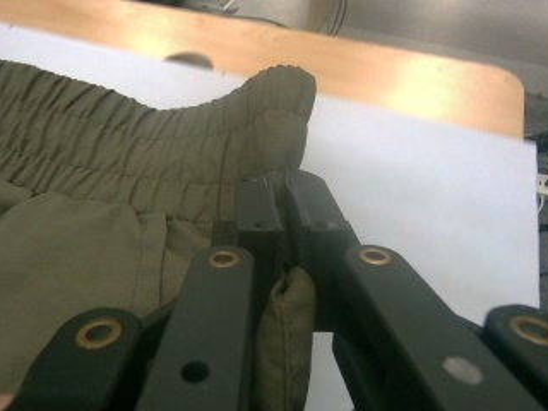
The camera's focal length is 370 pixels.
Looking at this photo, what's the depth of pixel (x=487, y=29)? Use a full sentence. From the lens, pixel (x=487, y=29) is about 153.6cm away.
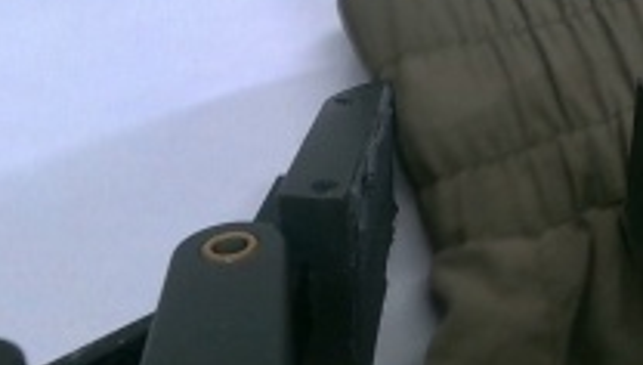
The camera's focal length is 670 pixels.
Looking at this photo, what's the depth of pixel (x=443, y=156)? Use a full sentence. From the lens, pixel (x=443, y=156) is about 10.6cm away.
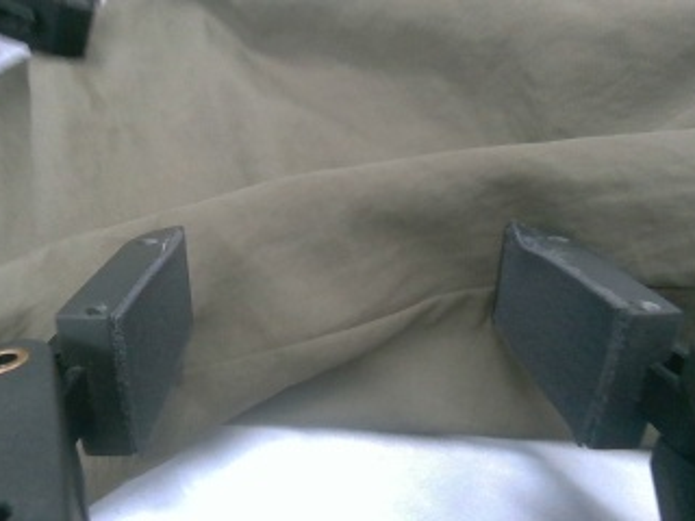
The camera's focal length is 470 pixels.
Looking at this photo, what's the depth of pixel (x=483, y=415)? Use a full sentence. From the lens, pixel (x=483, y=415) is about 9.9cm away.
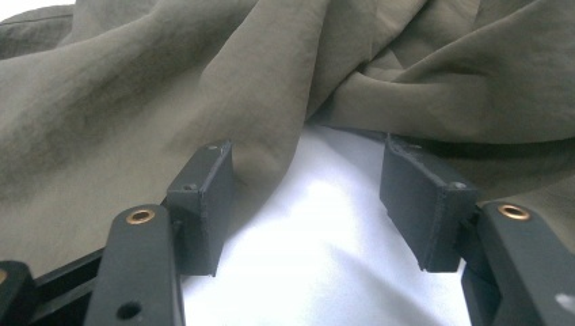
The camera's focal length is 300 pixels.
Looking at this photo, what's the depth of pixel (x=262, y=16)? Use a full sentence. From the lens, pixel (x=262, y=16) is about 11.4cm away.
